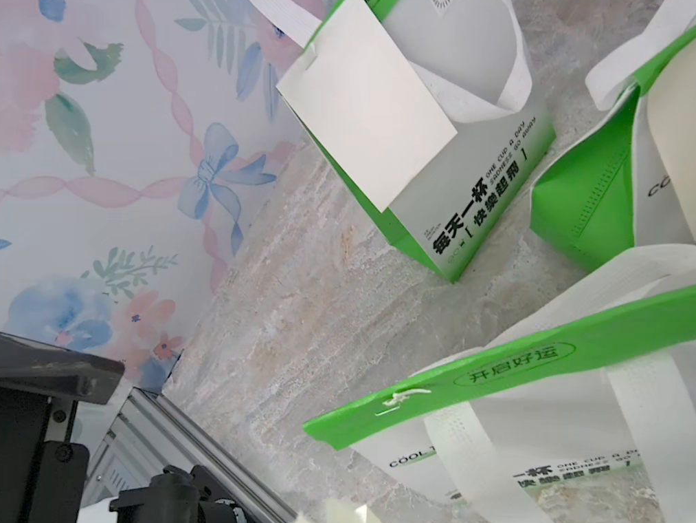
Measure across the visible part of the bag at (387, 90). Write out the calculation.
True span ≈ 19.4 cm
Opposite edges: (302, 122), (522, 41)
Apparent span = √((522 - 302)² + (122 - 41)²) = 234 px
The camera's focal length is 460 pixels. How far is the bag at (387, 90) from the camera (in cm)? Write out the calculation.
Depth = focal length · true span / apparent span = 460 · 19.4 / 234 = 38.1 cm
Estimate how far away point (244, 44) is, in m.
0.70
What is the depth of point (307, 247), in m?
0.67
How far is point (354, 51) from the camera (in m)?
0.35
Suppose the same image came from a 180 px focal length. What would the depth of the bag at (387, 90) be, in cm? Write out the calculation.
Depth = focal length · true span / apparent span = 180 · 19.4 / 234 = 14.9 cm
